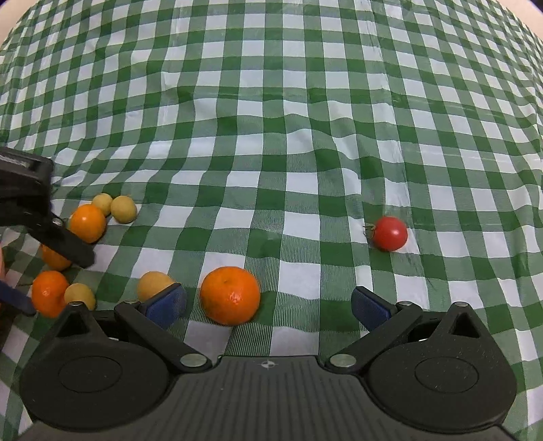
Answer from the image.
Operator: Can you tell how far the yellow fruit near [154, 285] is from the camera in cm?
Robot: 15.6 cm
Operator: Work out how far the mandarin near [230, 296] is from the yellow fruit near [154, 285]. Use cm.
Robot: 5.4 cm
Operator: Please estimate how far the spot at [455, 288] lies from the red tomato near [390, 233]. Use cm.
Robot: 8.2 cm
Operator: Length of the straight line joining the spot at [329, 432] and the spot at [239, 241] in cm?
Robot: 17.9 cm
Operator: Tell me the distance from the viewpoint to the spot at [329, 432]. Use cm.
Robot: 3.4 cm
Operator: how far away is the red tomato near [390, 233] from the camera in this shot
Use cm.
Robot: 20.0 cm
